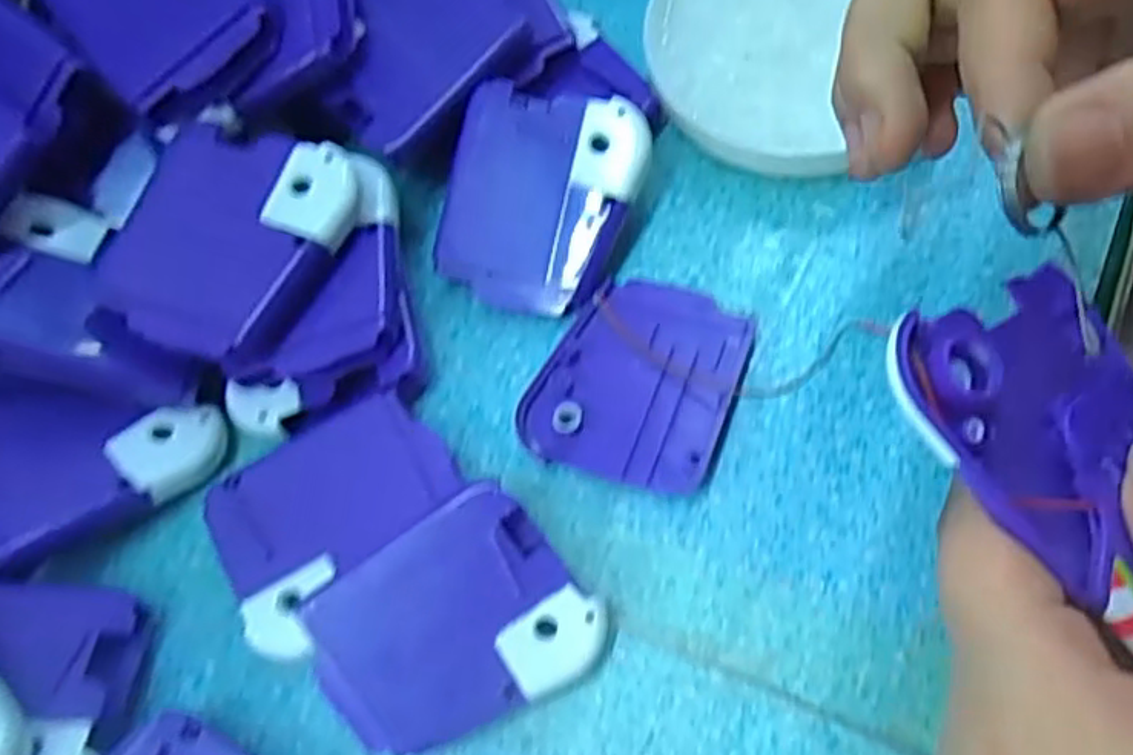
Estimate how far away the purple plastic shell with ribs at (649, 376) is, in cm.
24.4
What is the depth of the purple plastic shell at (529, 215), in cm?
25.3
